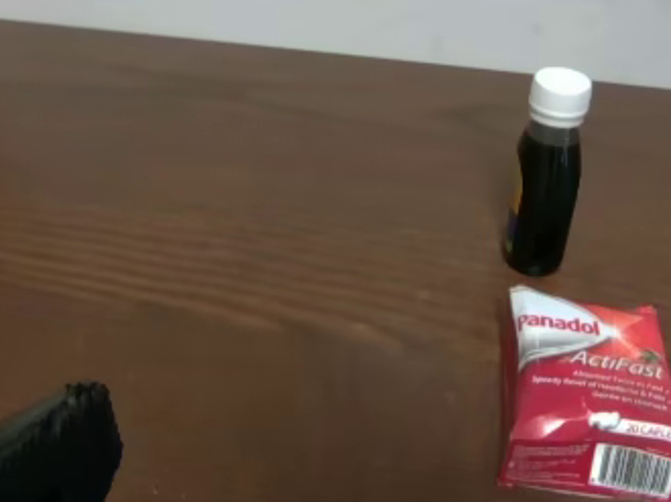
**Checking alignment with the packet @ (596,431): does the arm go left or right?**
Pretty sure it's right.

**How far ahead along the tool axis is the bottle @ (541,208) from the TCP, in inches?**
About 9.2 inches.

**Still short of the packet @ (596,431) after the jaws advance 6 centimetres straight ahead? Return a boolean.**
true

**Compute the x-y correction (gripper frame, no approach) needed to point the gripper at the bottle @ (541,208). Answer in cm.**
The sideways and vertical offset from the gripper's axis to the bottle @ (541,208) is 6.7 centimetres to the right and 9.4 centimetres down.

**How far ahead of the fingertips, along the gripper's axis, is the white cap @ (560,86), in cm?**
About 23.6 centimetres along the axis.

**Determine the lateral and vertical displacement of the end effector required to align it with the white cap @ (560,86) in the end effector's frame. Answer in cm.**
Move the gripper 7.1 centimetres to the right and 2.8 centimetres down.

